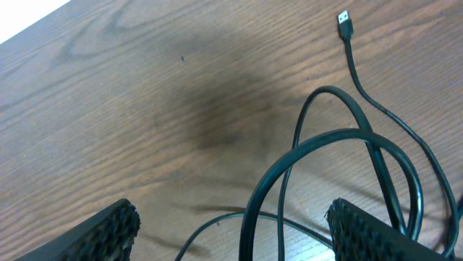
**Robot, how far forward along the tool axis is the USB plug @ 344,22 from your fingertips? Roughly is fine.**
0.24m

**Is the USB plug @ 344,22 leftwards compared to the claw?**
No

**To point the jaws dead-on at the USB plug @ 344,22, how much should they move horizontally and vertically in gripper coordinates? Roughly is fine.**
0.13m to the right, 0.07m up

